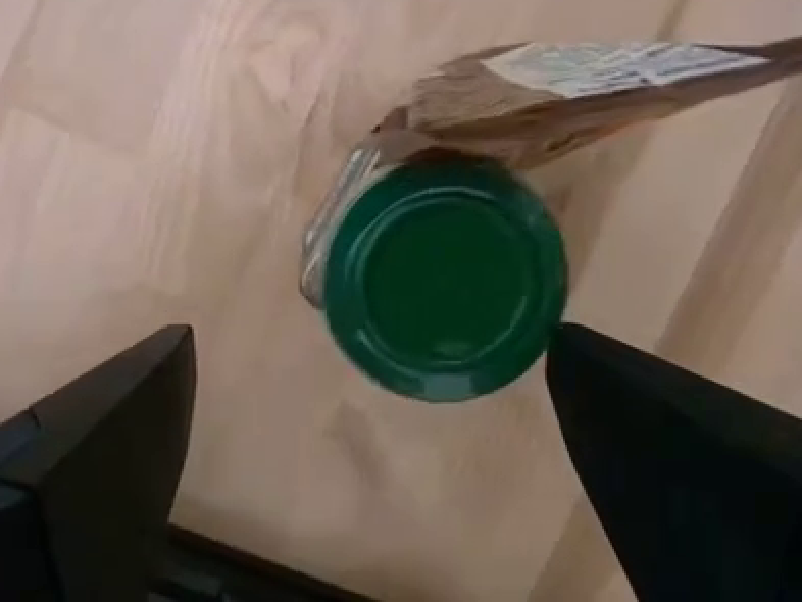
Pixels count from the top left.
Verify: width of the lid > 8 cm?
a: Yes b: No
b
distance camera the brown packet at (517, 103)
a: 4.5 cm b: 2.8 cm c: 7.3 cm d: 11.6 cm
d
